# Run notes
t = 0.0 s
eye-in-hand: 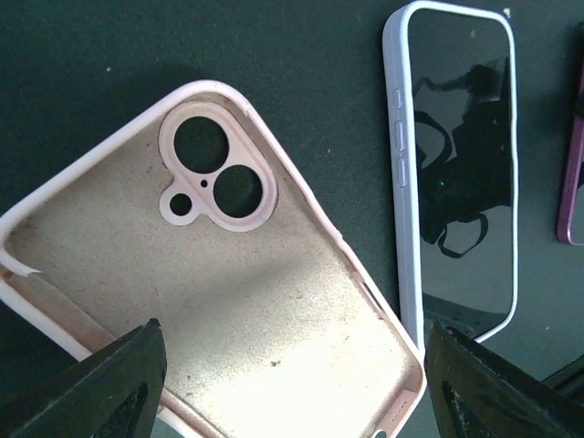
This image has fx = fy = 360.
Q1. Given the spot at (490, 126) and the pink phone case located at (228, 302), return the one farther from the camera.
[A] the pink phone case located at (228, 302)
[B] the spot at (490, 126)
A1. B

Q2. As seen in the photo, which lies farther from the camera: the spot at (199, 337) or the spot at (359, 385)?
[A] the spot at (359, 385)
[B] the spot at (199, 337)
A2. A

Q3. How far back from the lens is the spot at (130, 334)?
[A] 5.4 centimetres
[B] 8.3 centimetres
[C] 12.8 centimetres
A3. B

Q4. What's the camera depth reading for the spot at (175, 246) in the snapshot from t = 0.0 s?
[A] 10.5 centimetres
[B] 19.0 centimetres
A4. A

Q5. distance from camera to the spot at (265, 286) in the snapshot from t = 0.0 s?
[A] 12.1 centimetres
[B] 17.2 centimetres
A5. A

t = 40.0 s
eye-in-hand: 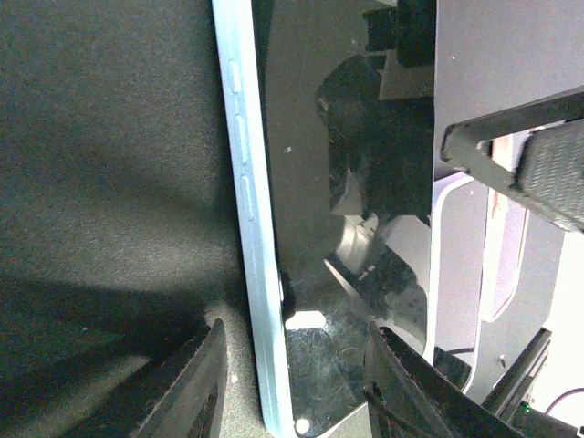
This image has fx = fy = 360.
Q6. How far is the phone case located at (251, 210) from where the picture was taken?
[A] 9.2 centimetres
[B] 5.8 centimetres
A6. A

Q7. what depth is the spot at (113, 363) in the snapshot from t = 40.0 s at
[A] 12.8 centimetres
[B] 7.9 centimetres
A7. B

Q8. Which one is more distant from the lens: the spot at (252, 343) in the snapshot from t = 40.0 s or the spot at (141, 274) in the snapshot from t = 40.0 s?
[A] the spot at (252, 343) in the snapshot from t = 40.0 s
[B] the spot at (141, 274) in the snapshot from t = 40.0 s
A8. A

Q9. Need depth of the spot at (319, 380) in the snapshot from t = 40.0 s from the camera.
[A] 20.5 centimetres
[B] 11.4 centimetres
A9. B

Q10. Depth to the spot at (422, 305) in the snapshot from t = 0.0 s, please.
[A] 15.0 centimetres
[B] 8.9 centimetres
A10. A

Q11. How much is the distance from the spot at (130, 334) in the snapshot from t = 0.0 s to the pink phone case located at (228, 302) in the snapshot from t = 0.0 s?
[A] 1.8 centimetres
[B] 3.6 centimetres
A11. B

